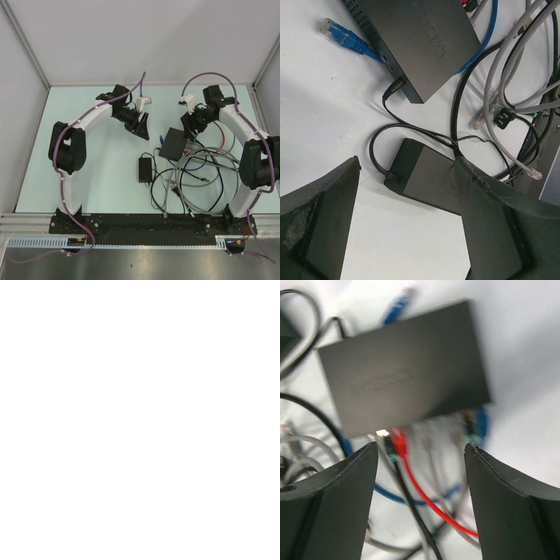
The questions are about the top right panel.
- The blue Ethernet plug near x=342, y=35 length?
A. 3.2 centimetres
B. 6.1 centimetres
- B
- For the blue Ethernet plug near x=342, y=35, is its width over 3.1 centimetres?
A. No
B. Yes
- A
- Along the viewing direction, how far away is the power adapter near x=425, y=178?
A. 25.0 centimetres
B. 16.4 centimetres
C. 7.0 centimetres
D. 10.7 centimetres
- A
- how far away is the blue Ethernet plug near x=342, y=35 from the camera in this shot
A. 20.1 centimetres
B. 11.7 centimetres
- A
